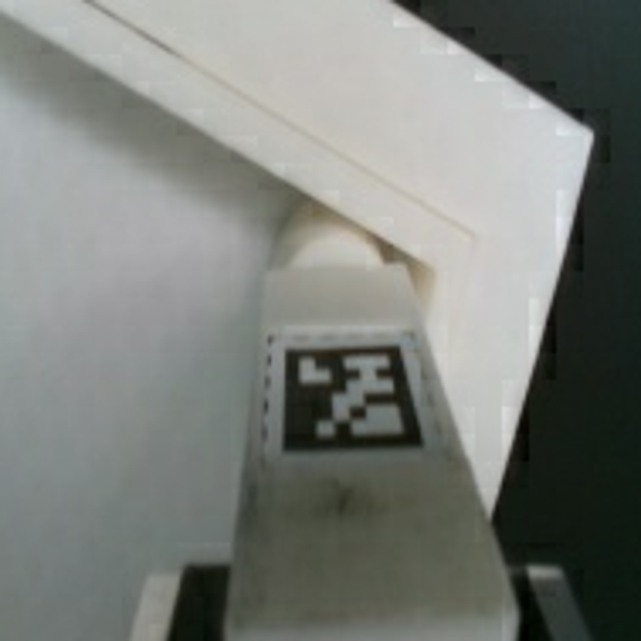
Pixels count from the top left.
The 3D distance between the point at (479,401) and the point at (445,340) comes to 1.2 centimetres.
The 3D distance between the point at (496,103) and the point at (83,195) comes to 10.5 centimetres.
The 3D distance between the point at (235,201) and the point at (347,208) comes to 3.9 centimetres.
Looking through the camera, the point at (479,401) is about 12.9 centimetres away.
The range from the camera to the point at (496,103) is 11.6 centimetres.
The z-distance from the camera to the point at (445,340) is 12.6 centimetres.
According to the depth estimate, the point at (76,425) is 15.5 centimetres from the camera.
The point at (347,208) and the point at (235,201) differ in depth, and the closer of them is the point at (347,208).
